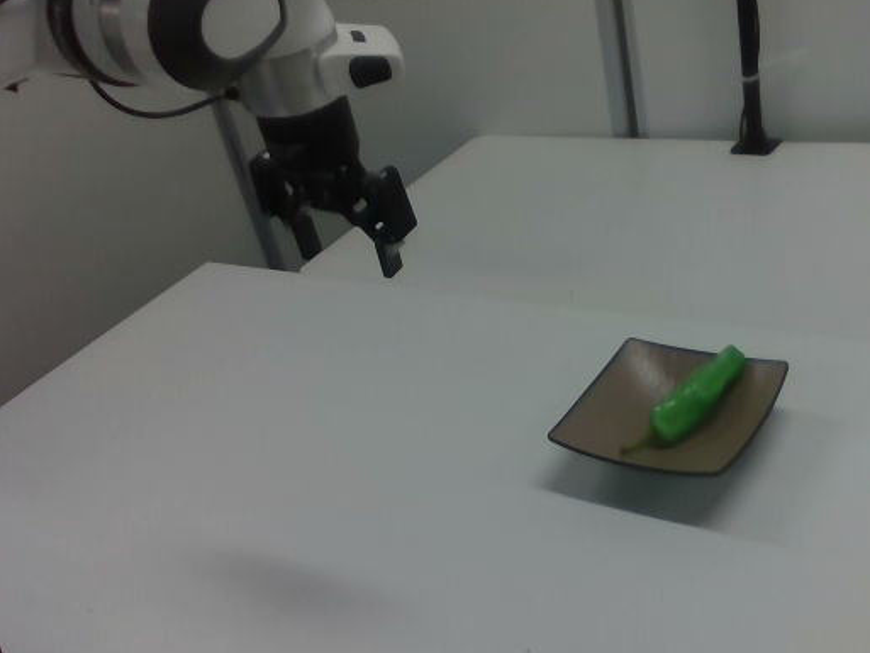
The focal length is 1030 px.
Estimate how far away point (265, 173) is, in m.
0.896
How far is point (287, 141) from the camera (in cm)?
81.7
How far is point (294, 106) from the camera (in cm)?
78.9
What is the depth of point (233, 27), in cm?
68.6
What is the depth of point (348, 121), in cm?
83.7
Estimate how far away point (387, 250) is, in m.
0.893
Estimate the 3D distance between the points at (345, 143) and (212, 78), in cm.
15.5
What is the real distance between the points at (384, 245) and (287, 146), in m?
0.119
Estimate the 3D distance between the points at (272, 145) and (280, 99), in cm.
5.4
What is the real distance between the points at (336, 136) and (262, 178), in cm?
11.0
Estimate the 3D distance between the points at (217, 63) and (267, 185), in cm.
22.3
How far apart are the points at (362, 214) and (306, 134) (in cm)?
8.8
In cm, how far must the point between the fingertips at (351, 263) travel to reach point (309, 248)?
4.4
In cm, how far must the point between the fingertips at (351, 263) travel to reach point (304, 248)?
4.6
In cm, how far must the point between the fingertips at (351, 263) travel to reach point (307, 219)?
5.7
